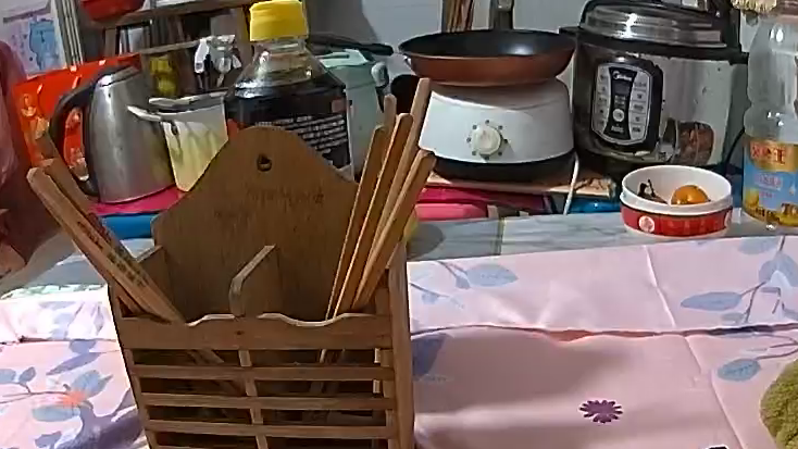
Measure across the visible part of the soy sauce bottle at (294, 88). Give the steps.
Physical size ~ 6.3 cm
Edges: (234, 94), (341, 85)
Apparent size = sqrt((341 - 234)**2 + (94 - 85)**2) = 107 px
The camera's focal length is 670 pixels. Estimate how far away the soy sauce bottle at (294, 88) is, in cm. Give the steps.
Depth = focal length * physical size / apparent size = 670 * 6.3 / 107 = 39.4 cm
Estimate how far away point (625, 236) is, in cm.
65.4
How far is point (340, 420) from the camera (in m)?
0.326
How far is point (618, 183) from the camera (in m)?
0.910
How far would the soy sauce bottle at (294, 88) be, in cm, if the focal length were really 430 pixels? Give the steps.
Depth = focal length * physical size / apparent size = 430 * 6.3 / 107 = 25.3 cm
